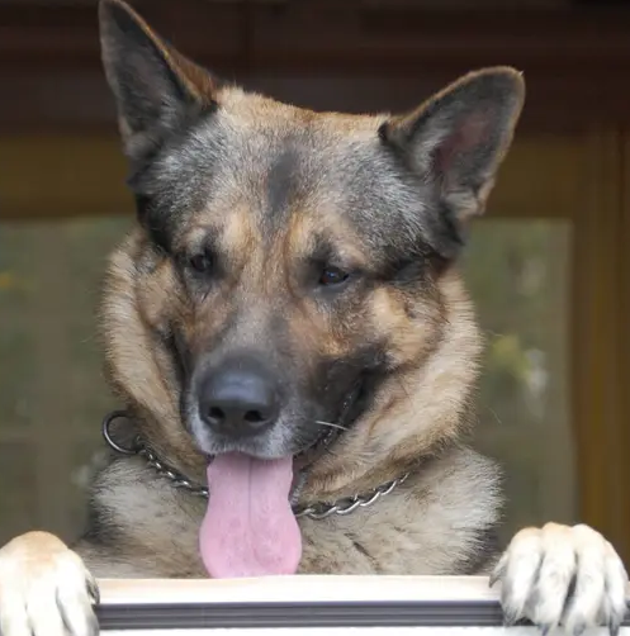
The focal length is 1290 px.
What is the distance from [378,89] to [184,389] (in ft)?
11.1

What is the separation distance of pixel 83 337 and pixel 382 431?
12.7 feet

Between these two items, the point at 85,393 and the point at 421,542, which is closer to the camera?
the point at 421,542

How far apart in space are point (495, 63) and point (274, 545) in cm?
368

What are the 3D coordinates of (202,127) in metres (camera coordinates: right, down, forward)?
(-0.25, -0.42, 2.83)

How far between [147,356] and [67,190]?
11.3 ft

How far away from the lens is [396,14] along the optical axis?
5271mm

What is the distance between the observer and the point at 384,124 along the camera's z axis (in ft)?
9.26

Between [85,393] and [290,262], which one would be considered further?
[85,393]

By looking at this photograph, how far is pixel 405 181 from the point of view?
277 cm

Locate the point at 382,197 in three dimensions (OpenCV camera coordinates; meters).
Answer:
(0.14, -0.26, 2.72)

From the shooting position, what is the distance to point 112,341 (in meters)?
2.86

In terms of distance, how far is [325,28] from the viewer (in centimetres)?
538

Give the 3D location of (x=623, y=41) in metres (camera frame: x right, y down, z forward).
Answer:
(1.29, -1.16, 5.40)

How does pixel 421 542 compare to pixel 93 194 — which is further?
pixel 93 194

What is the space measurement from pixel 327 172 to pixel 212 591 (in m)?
1.15

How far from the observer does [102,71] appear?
554 cm

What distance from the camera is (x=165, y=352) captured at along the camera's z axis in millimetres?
2723

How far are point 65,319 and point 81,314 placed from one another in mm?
87

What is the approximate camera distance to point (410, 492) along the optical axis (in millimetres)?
2752

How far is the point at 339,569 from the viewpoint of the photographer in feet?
8.48
